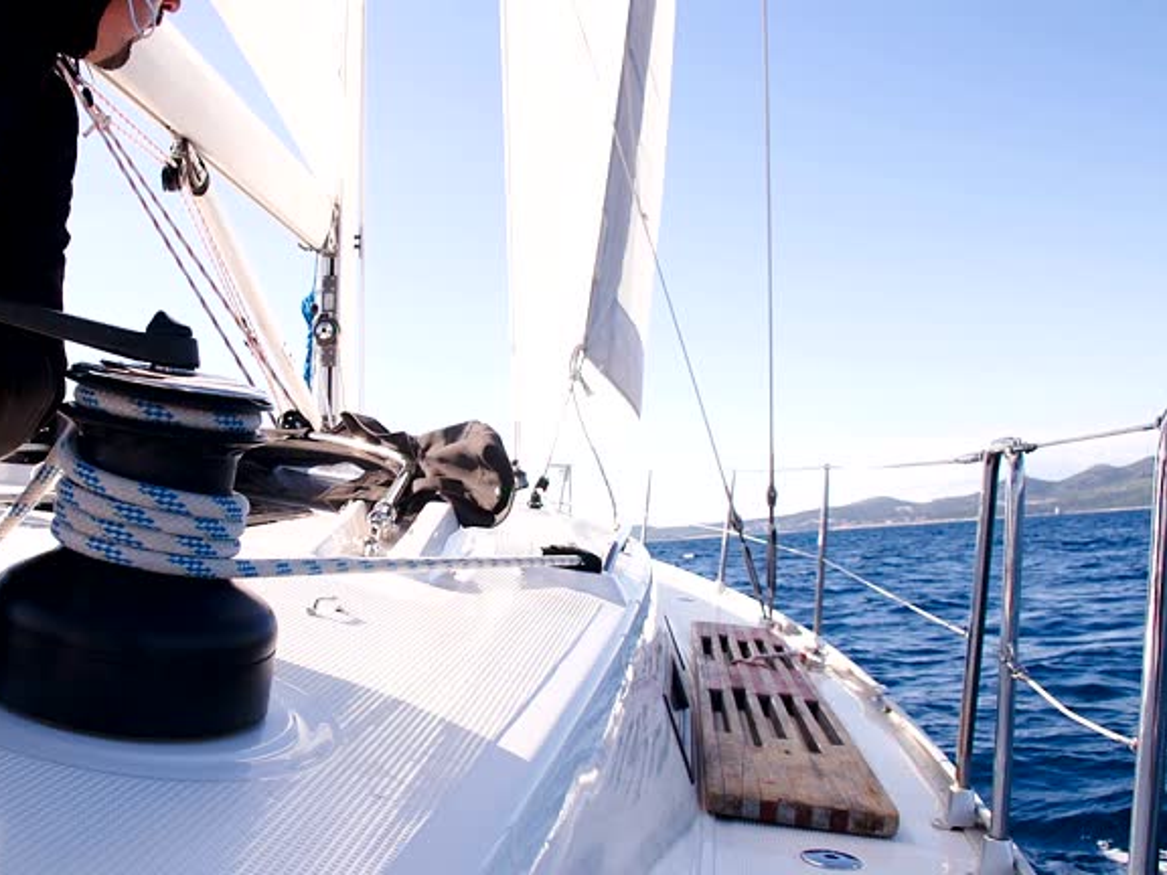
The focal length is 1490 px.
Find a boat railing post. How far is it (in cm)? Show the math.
Location: (973, 649)
Endpoints: (957, 827), (997, 442)
Span in pixels = sqrt((997 - 957)^2 + (827 - 442)^2) = 387 px
True span ≈ 55.5 cm
Distance from the camera = focal length * true span / span in pixels = 1490 * 55.5 / 387 = 213.7 cm
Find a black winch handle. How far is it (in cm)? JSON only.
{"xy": [49, 323], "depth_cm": 97.1}
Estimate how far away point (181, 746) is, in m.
0.996
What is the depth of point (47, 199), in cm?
134.0
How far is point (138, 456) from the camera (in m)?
1.014
